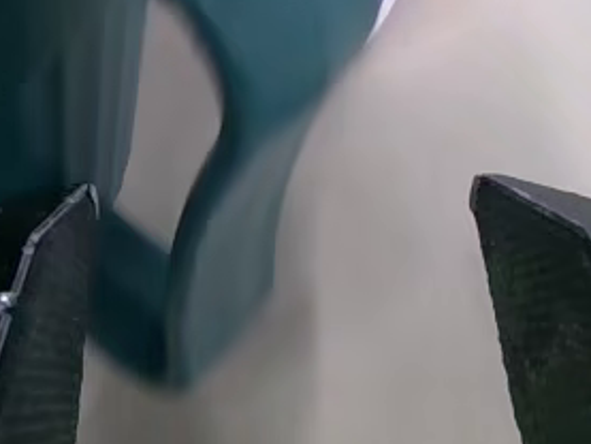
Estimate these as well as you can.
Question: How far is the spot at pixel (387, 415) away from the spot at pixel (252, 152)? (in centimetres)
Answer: 5.7 cm

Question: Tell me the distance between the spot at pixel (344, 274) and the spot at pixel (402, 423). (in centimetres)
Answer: 2.1 cm

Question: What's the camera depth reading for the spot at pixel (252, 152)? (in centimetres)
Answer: 6.7 cm

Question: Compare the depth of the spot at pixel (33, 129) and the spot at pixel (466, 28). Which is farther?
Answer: the spot at pixel (466, 28)

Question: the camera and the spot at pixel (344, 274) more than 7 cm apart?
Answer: yep

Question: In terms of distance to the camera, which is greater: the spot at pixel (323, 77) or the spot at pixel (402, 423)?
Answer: the spot at pixel (402, 423)

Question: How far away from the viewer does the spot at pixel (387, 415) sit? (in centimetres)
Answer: 11.3 cm

